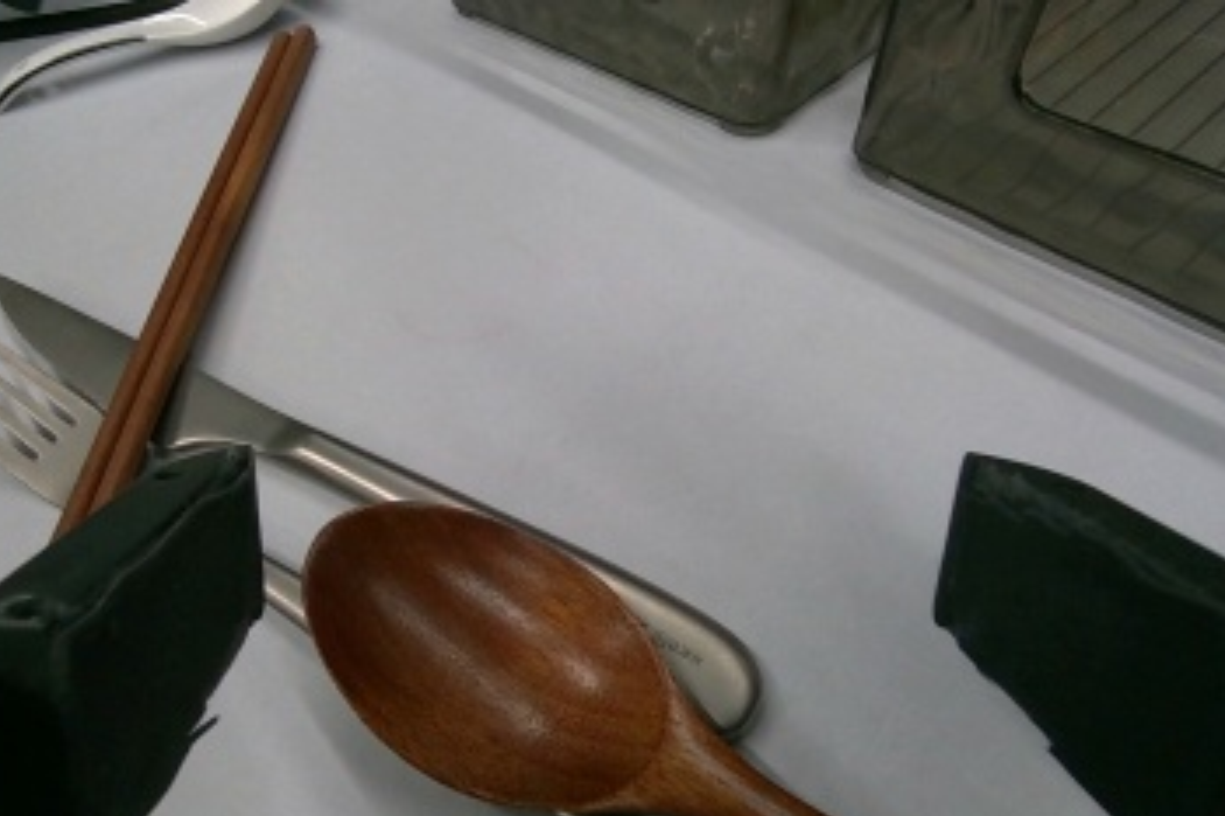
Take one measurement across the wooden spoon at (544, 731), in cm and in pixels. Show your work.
Actual size ≈ 3.6 cm
Opposite edges: (479, 797), (647, 628)
Size in the image = sqrt((647 - 479)^2 + (797 - 628)^2) = 238 px
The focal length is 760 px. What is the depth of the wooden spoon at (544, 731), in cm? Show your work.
Depth = focal length * actual size / size in the image = 760 * 3.6 / 238 = 11.5 cm
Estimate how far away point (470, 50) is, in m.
0.275
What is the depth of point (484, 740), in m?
0.117
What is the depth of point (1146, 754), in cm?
6.4
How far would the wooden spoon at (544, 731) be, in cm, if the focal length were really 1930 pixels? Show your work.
Depth = focal length * actual size / size in the image = 1930 * 3.6 / 238 = 29.2 cm
